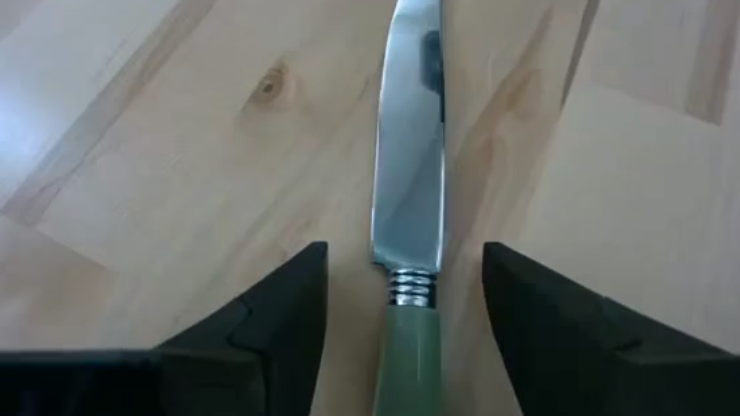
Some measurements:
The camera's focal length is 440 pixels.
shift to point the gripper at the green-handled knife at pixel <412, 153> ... 2 millimeters to the right / 23 millimeters up
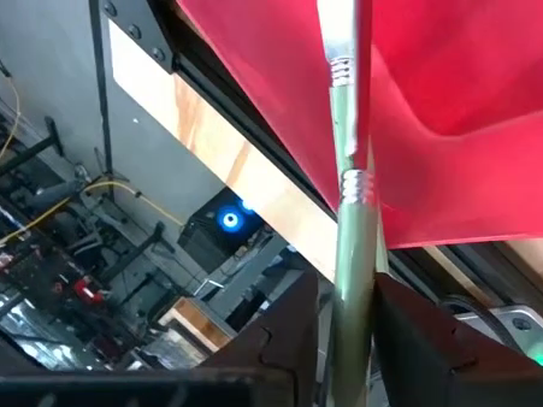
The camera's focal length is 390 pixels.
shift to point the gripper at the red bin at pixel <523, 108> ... 76 millimeters to the right / 44 millimeters up
